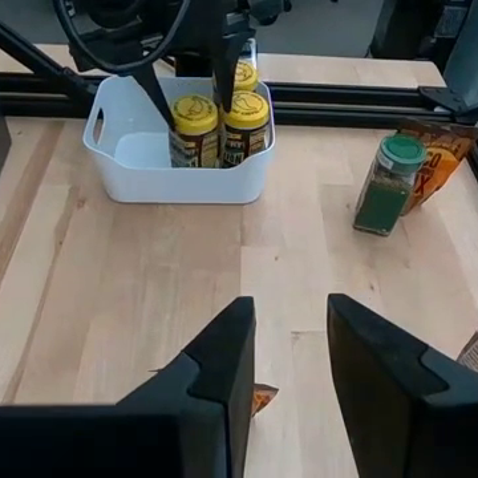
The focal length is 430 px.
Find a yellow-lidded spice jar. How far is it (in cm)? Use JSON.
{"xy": [194, 138], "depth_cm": 41.9}
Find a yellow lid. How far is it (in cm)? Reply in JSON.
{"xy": [194, 108], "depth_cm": 42.0}
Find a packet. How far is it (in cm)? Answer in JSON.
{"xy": [448, 140], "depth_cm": 42.6}
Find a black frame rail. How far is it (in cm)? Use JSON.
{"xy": [49, 93], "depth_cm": 58.7}
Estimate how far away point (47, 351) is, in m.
0.378
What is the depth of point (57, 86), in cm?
54.1
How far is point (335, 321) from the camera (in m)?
0.090
